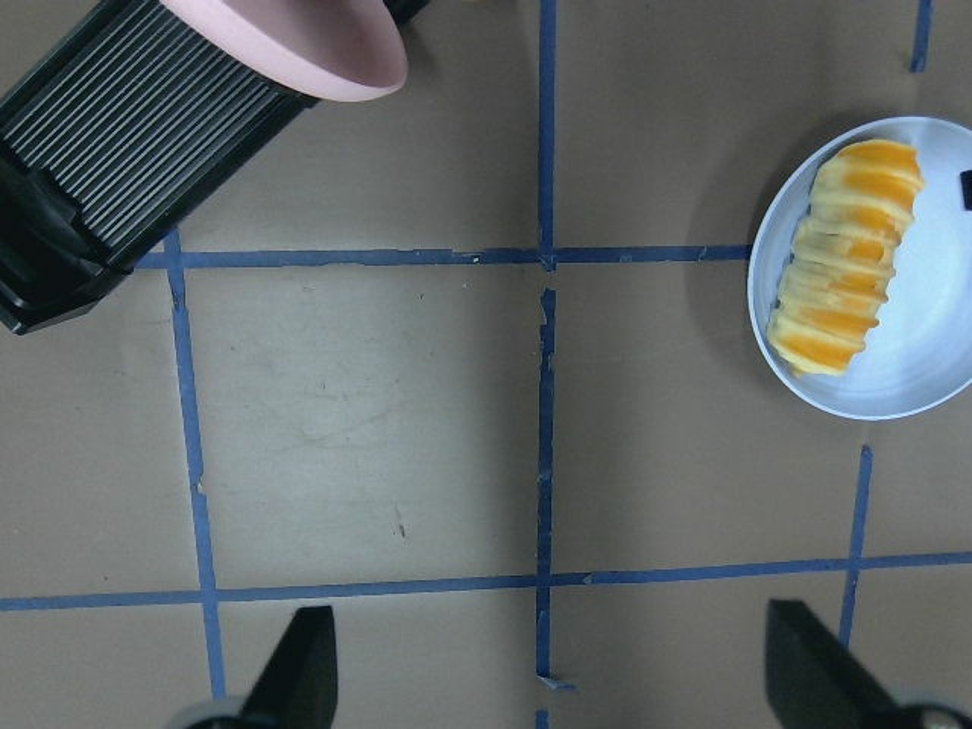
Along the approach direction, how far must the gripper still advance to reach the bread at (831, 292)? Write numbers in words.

Thirty centimetres.

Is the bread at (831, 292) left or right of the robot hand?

Right.

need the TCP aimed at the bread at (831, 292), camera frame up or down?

Up.

